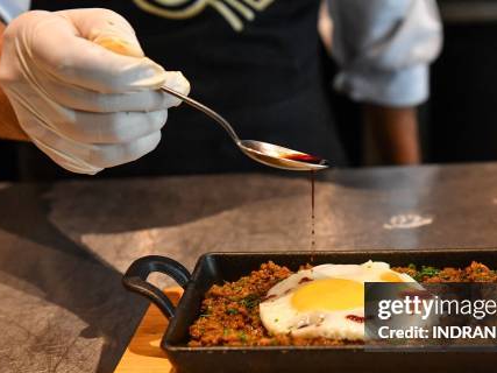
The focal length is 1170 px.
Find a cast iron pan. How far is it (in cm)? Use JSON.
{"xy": [353, 357], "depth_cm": 59.9}
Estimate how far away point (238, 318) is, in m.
0.646
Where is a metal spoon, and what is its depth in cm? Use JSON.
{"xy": [256, 146], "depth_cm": 72.0}
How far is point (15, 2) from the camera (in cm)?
86.2
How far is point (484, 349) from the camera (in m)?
0.592
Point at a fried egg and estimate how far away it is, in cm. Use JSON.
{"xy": [324, 301], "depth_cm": 63.5}
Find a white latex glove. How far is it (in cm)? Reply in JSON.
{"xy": [85, 88], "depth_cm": 67.0}
